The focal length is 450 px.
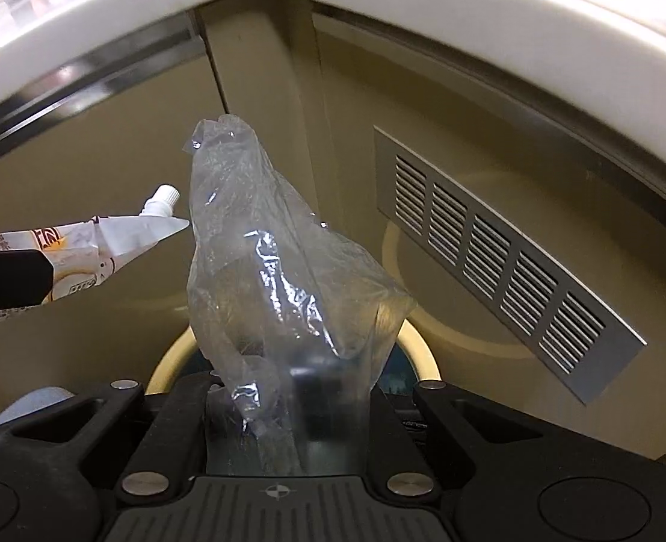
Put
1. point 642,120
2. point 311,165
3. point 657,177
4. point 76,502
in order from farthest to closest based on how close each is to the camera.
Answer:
point 311,165
point 657,177
point 642,120
point 76,502

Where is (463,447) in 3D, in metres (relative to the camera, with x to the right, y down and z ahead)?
(0.022, 0.029, 0.068)

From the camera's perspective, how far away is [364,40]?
0.259m

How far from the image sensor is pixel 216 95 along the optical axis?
0.336 m

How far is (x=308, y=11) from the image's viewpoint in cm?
29.0

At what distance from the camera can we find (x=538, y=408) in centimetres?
31.0

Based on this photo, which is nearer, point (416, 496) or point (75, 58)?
point (416, 496)

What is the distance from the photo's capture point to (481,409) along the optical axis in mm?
83

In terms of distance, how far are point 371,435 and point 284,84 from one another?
0.350 meters

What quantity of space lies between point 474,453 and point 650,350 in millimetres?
187

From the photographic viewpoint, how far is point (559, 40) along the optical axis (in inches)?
5.22

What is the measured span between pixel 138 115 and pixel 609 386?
0.373m

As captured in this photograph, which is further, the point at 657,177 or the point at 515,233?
the point at 515,233

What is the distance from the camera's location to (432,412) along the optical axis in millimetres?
82

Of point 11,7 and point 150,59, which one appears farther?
point 11,7

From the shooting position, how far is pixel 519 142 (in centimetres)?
20.5

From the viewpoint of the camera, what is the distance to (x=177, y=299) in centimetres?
45.7

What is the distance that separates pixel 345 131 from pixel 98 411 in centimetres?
31.1

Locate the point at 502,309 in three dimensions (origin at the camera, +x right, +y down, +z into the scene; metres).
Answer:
(0.115, 0.027, 0.291)

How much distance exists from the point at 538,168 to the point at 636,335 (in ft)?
0.329

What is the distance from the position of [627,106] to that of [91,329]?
464mm

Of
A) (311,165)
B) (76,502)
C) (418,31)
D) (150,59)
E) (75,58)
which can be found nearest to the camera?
(76,502)

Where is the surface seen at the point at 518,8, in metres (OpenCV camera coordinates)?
(0.072, -0.096, 0.138)
